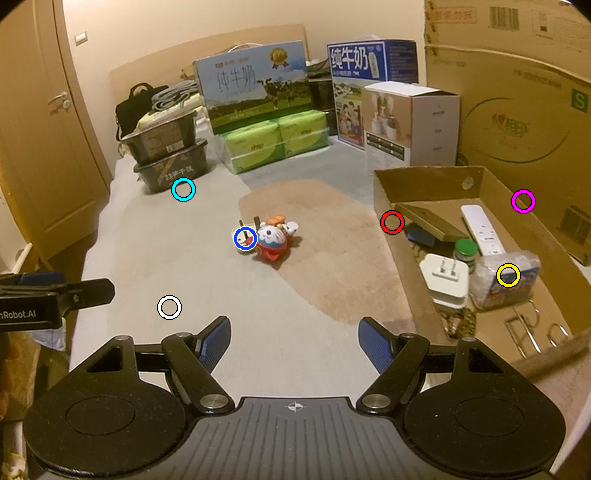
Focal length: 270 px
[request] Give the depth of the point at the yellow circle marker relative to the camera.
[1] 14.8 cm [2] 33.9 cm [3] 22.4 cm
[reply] [3]
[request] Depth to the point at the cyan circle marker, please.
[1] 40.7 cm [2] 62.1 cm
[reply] [2]
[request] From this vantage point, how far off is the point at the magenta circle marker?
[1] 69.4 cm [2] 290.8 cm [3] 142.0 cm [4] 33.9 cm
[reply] [4]
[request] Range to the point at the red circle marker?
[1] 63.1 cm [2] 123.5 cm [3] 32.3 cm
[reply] [3]
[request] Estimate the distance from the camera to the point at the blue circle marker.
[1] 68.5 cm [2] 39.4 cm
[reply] [2]
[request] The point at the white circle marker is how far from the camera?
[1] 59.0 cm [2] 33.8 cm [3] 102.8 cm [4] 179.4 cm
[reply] [2]
